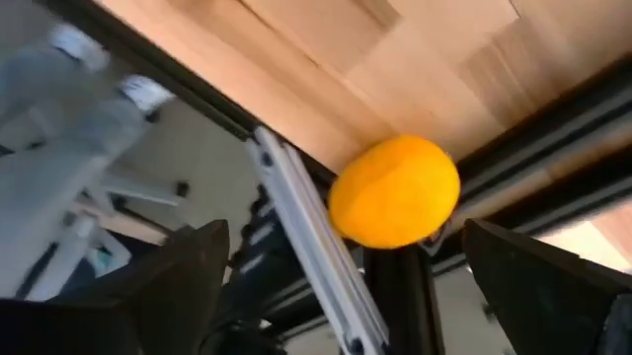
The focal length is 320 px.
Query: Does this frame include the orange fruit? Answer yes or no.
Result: yes
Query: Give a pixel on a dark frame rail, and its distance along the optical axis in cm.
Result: column 553, row 148, 17.2 cm
